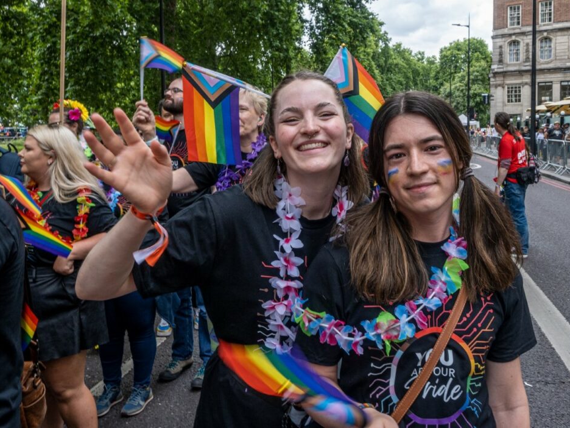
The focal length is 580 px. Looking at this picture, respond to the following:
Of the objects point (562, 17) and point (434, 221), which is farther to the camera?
point (562, 17)

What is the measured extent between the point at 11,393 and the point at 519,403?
1.57m

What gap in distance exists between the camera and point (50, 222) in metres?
3.23

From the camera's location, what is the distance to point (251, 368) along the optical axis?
1.87 m

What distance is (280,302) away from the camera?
1858 mm

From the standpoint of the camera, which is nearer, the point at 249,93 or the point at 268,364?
the point at 268,364

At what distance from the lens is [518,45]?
57162 mm

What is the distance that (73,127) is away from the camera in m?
5.47

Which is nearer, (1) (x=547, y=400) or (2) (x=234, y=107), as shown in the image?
(2) (x=234, y=107)

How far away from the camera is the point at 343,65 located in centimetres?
262

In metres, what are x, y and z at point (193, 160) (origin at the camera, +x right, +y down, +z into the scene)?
(-0.49, -0.29, 3.07)

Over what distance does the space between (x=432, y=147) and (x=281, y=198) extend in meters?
0.54

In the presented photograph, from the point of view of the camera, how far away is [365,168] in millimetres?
2179

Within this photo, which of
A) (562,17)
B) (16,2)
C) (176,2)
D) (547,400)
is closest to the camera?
(547,400)

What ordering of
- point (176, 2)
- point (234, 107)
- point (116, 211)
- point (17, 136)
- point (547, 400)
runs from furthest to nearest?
point (17, 136), point (176, 2), point (116, 211), point (547, 400), point (234, 107)

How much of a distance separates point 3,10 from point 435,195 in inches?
539

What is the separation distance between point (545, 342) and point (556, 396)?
1.07 metres

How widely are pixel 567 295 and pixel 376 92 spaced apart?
460 centimetres

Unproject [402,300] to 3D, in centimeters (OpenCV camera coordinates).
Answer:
(34, 25, 167)

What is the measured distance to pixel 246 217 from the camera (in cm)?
192

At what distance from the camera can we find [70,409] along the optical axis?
10.0 ft

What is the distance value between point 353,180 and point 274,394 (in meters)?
0.82

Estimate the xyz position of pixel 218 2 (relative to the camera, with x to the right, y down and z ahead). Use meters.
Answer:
(-2.05, -6.56, 17.88)
